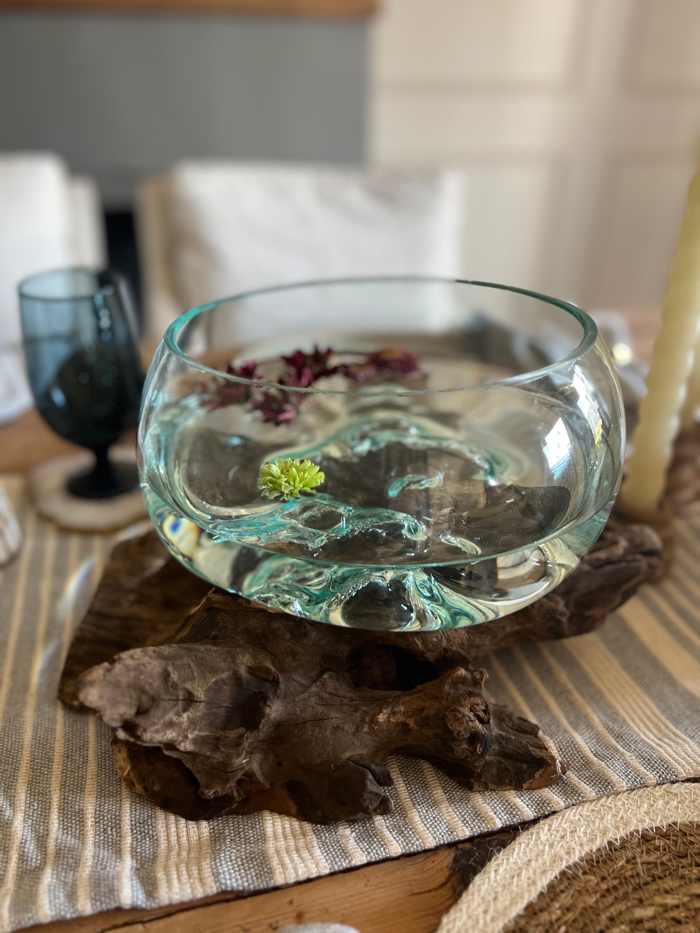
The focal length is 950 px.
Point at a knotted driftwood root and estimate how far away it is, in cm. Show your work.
Location: (313, 689)
Edge pixels: (70, 703), (653, 572)
Apparent size = √((653 − 70)² + (703 − 572)²) = 598 px
True size ≈ 31.5 cm
Distance = focal length × true size ÷ apparent size = 950 × 31.5 ÷ 598 = 50.0 cm
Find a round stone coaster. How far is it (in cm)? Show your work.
Location: (77, 507)
Edge pixels: (29, 482), (145, 509)
Apparent size = √((145 − 29)² + (509 − 482)²) = 119 px
True size ≈ 9.0 cm
Distance = focal length × true size ÷ apparent size = 950 × 9.0 ÷ 119 = 71.8 cm
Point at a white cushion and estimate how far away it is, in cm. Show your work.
Location: (291, 229)
Edge pixels: (143, 245), (459, 212)
Apparent size = √((459 − 143)² + (245 − 212)²) = 318 px
True size ≈ 41.7 cm
Distance = focal length × true size ÷ apparent size = 950 × 41.7 ÷ 318 = 124.6 cm
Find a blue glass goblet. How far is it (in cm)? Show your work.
Location: (84, 368)
Edge pixels: (67, 269), (108, 496)
Apparent size = √((108 − 67)² + (496 − 269)²) = 231 px
True size ≈ 16.9 cm
Distance = focal length × true size ÷ apparent size = 950 × 16.9 ÷ 231 = 69.5 cm
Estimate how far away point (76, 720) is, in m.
0.544
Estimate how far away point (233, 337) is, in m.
0.705
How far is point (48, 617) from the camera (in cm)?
61.7
